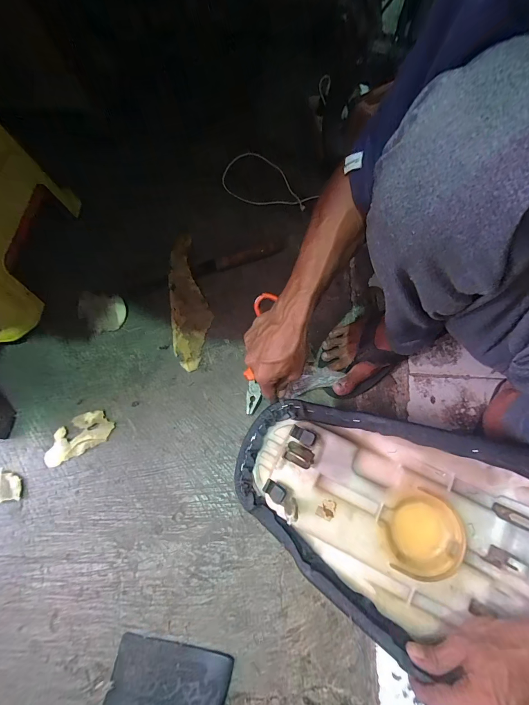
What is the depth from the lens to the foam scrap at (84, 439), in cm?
52.9
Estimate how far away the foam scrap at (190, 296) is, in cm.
63.3
